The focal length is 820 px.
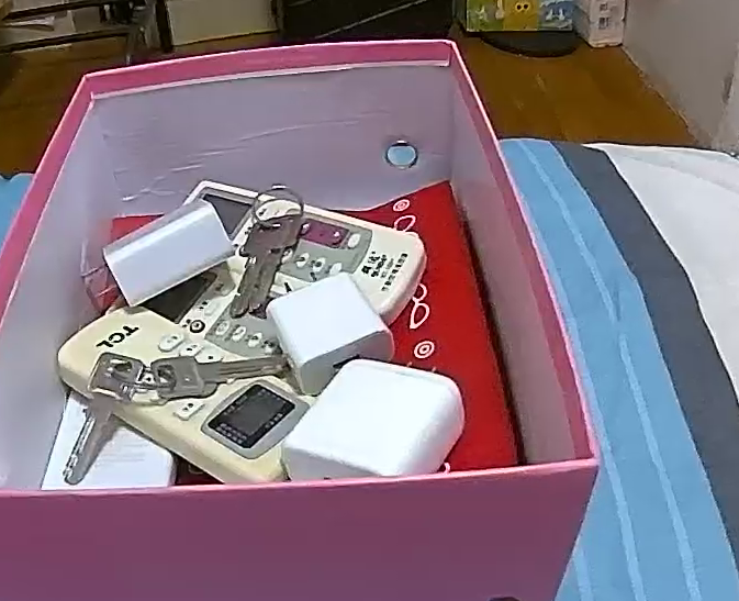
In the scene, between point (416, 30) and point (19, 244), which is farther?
point (416, 30)

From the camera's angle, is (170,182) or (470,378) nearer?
(470,378)

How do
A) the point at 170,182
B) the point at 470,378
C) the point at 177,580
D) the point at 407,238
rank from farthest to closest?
the point at 170,182 → the point at 407,238 → the point at 470,378 → the point at 177,580

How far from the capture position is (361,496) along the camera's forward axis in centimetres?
21.0

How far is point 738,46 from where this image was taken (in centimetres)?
127.7

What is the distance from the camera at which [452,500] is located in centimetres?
21.5

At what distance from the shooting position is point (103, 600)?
24.4 centimetres

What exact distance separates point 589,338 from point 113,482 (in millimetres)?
237

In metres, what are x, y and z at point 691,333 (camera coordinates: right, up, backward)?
(0.169, -0.012, -0.406)

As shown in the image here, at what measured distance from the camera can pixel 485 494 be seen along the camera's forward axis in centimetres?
21.4

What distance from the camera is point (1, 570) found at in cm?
23.2

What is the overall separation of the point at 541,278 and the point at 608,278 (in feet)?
0.578

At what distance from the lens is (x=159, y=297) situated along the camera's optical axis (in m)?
0.396

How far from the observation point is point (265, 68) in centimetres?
41.9

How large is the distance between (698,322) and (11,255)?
1.102 feet

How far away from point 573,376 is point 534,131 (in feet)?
4.117

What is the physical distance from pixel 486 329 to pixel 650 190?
211 mm

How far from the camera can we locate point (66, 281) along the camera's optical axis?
36.3 centimetres

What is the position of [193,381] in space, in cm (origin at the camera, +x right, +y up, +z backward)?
(-7.2, -3.3, -33.2)

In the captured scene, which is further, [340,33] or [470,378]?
[340,33]

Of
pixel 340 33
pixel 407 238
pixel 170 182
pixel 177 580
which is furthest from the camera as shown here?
pixel 340 33

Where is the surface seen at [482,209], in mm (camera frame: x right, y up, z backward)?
(53, 43, -382)

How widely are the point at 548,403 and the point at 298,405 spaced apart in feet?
0.359
